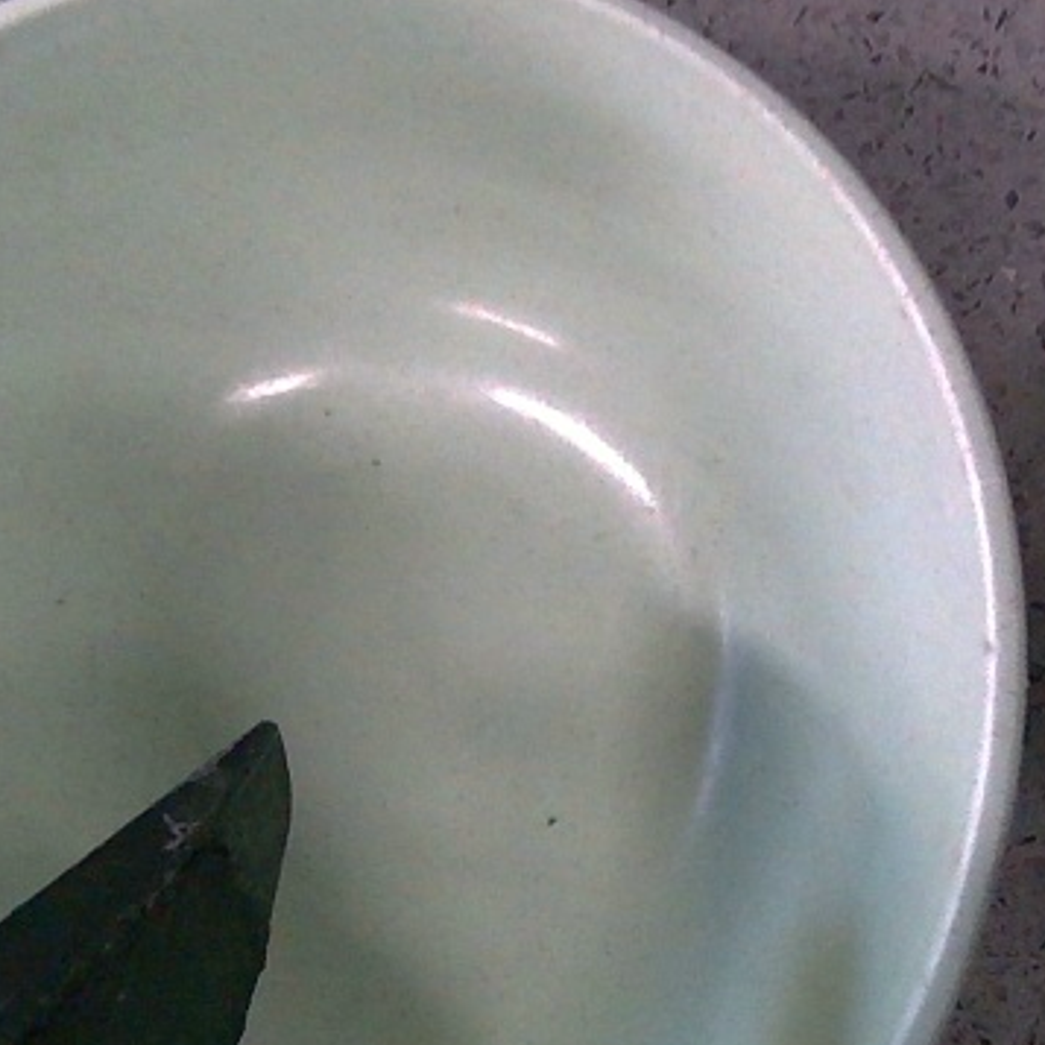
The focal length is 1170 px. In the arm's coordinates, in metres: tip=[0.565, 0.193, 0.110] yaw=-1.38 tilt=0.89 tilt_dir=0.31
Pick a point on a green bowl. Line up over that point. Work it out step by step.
Green bowl: at (346, 338)
Going straight down, the gripper lands at: (753, 797)
Gap right in the image ≈ -0.053 m
Gap up in the image ≈ 0.059 m
Image right, in the arm's axes = (cos(yaw), sin(yaw)) = (cos(-1.38), sin(-1.38)) = (0.190, -0.982)
Image up, in the arm's axes = (-sin(yaw), cos(yaw)) = (0.982, 0.190)
Move = gap right * image right + gap up * image up = -0.053 * (0.190, -0.982) + 0.059 * (0.982, 0.190) = (0.048, 0.063) m
Target = tip + move = (0.565, 0.193) + (0.048, 0.063) = (0.613, 0.256) m
Distance to move = sqrt(0.048^2 + 0.063^2) = 0.079 m
Lined up to begin with (within 0.02 m)? 0.079 >= 0.02, so no
